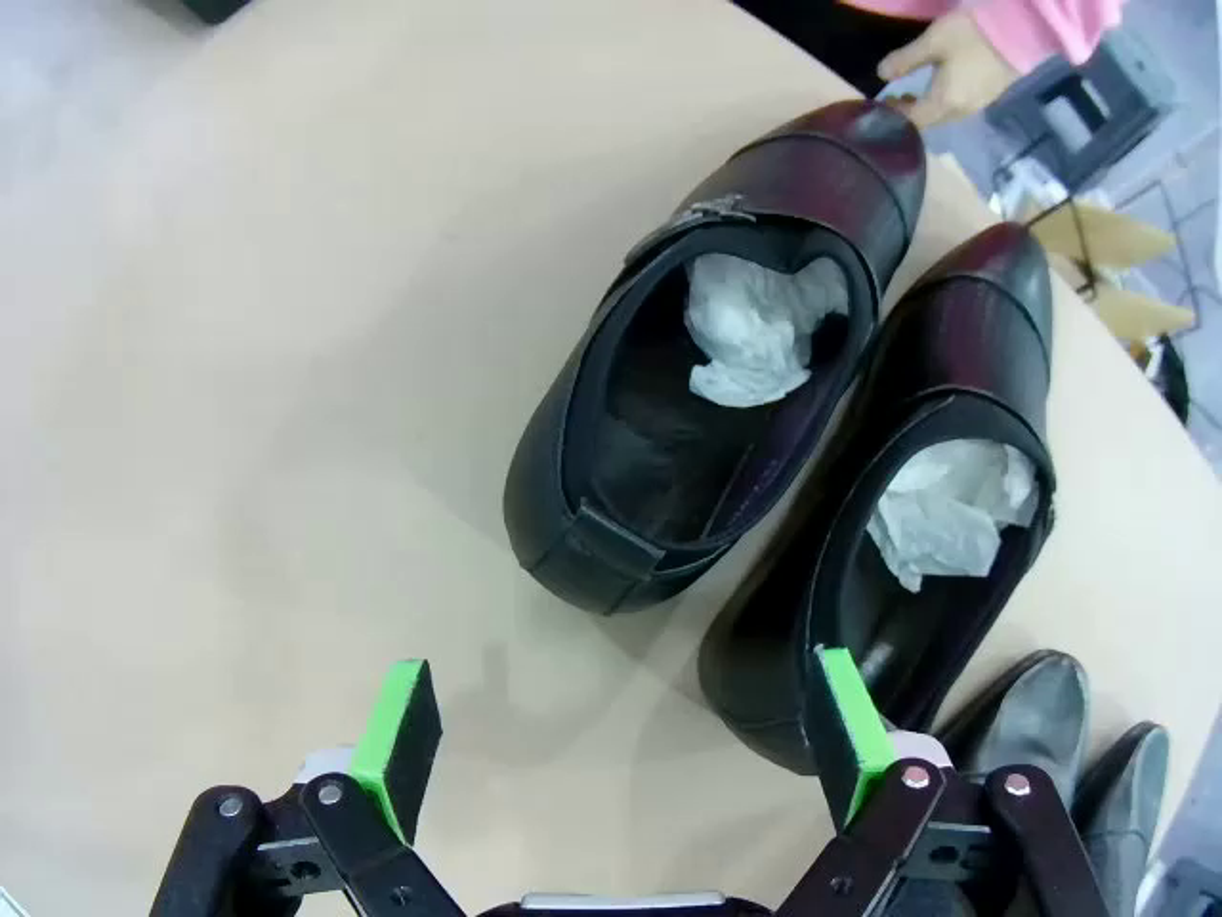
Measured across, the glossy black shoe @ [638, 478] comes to 7 cm.
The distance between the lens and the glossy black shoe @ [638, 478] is 23 cm.
